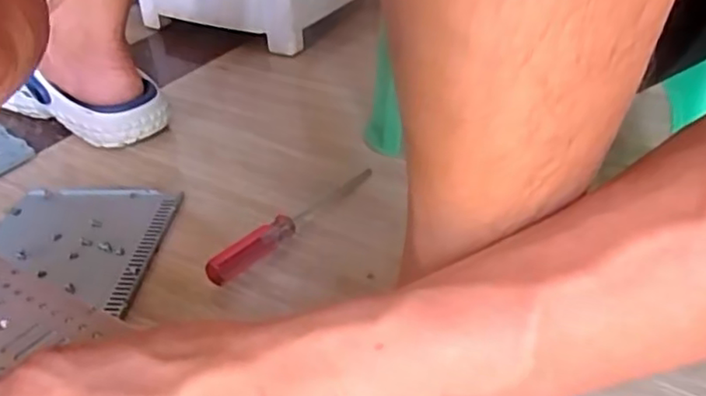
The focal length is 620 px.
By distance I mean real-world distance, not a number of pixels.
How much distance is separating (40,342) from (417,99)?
166mm

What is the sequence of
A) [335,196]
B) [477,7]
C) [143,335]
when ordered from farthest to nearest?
[335,196] → [143,335] → [477,7]

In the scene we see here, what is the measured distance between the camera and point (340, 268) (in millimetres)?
496

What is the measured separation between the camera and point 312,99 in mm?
856

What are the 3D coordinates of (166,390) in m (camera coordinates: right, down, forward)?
(-0.047, 0.049, 0.157)

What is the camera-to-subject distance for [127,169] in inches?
25.05

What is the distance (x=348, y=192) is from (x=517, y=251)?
0.40 metres

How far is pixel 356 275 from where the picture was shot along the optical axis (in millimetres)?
488

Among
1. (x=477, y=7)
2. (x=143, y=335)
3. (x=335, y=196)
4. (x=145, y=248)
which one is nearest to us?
(x=477, y=7)

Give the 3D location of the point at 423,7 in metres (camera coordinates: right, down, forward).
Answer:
(0.018, -0.048, 0.158)

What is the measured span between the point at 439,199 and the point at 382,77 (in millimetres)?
421

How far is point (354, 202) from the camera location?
0.57 metres

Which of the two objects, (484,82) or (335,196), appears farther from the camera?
(335,196)

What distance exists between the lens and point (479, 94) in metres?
0.17

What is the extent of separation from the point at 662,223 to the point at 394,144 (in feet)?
1.41

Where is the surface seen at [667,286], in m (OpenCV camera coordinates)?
(0.089, 0.025, 0.176)

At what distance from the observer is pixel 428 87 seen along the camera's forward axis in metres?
0.17

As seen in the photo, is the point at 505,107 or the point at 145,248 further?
the point at 145,248

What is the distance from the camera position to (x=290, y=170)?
599 mm

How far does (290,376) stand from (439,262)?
7.6 centimetres

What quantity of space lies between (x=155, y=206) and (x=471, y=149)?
440mm

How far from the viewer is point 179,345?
16.9 cm

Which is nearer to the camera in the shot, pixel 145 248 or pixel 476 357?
pixel 476 357
